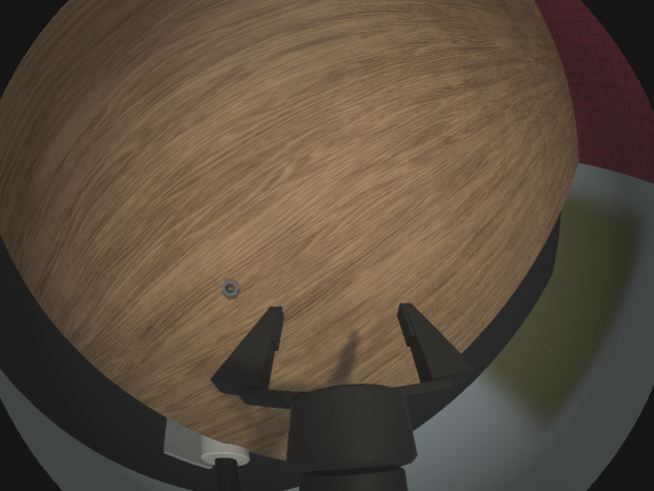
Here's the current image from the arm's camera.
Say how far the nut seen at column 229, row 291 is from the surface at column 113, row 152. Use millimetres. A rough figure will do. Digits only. 152
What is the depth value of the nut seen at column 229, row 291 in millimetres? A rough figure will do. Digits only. 167
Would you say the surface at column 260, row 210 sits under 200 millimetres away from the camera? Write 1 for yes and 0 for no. 1
